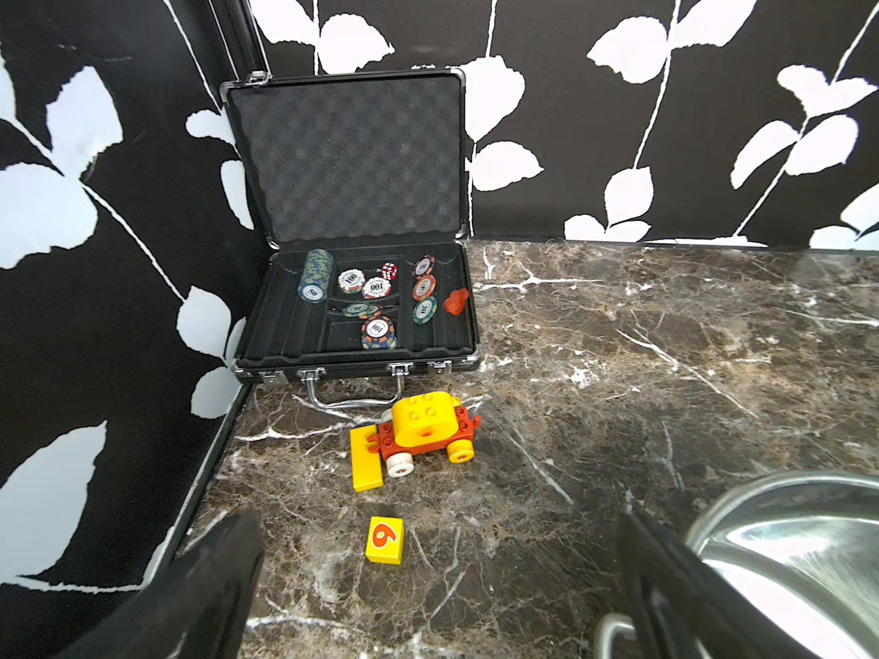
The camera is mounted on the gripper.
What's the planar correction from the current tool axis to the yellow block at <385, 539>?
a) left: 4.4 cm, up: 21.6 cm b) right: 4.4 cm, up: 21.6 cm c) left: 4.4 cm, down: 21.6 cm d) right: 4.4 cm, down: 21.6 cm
c)
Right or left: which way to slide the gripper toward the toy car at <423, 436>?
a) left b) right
a)
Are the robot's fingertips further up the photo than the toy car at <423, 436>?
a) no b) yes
a)
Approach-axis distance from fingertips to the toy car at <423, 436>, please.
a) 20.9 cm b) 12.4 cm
a)
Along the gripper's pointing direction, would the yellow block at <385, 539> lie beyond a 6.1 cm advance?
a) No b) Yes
b)
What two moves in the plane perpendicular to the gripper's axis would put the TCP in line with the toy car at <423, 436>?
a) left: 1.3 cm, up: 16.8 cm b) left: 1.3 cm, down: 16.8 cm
b)
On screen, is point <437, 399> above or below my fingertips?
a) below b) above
b)
